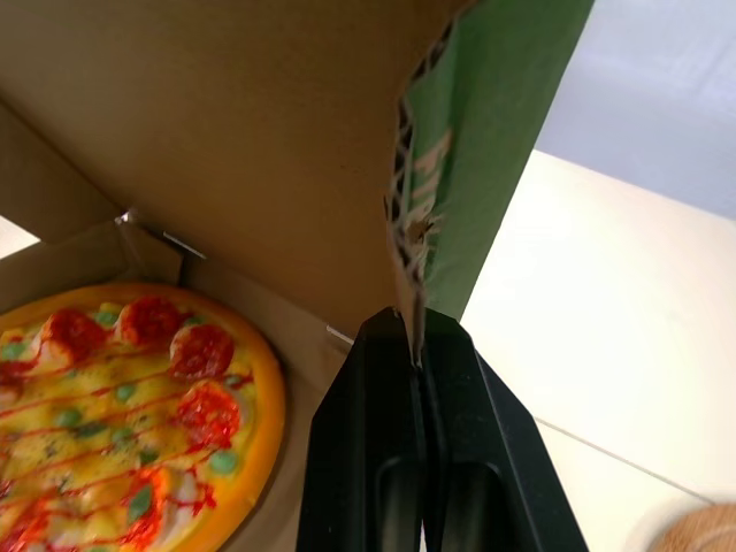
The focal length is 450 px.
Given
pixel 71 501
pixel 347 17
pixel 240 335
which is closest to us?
pixel 347 17

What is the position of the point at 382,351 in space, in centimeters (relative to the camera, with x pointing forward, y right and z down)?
(7.3, 0.2, 1.2)

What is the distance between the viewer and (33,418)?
19.9cm

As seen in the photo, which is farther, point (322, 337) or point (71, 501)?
point (322, 337)

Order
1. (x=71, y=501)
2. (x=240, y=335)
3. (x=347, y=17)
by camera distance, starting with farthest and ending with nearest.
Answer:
(x=240, y=335)
(x=71, y=501)
(x=347, y=17)

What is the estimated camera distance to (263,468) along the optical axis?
0.208 m

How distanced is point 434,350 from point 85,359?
207 mm

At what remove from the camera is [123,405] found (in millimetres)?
203

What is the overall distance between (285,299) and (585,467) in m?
0.206

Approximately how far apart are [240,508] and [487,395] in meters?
0.171

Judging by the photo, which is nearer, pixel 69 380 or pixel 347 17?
pixel 347 17

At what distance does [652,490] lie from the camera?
0.876 ft

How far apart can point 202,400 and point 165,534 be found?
5.5cm

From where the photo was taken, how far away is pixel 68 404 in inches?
8.14

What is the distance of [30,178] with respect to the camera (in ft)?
0.721

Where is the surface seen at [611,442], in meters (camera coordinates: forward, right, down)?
(0.286, 0.154, 0.106)

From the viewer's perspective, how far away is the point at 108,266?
0.269 meters

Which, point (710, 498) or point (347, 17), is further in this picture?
point (710, 498)

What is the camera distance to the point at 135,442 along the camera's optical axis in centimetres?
19.8

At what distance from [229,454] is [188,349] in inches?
2.26

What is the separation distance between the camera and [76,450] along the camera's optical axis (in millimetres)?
192

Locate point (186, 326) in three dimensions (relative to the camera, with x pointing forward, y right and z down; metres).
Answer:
(0.236, -0.096, 0.026)

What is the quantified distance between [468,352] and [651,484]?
27.4 centimetres
